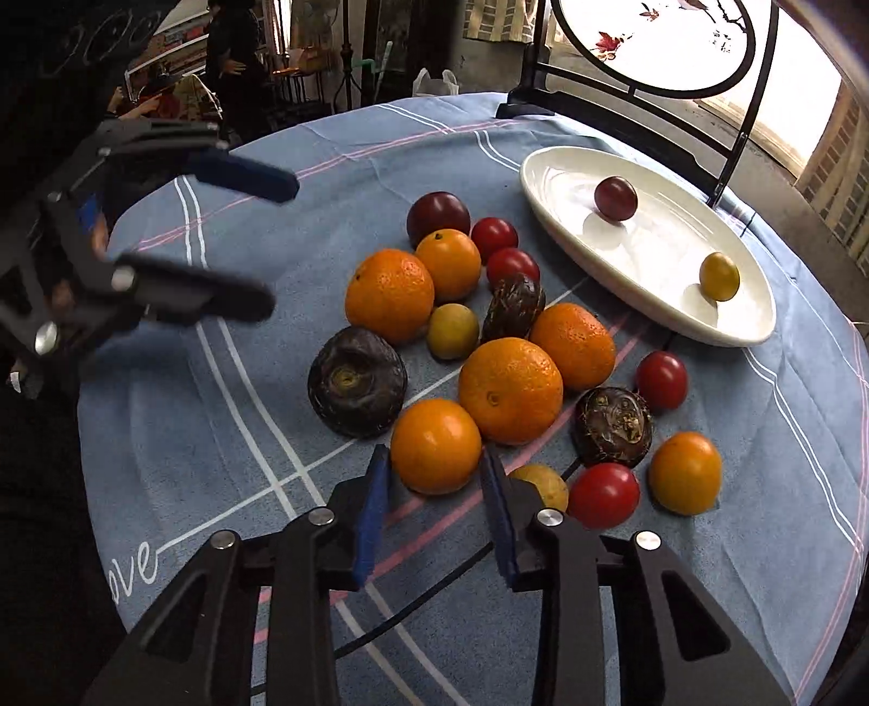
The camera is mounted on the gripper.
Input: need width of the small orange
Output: 33mm wide.
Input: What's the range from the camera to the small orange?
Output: That's 112mm.
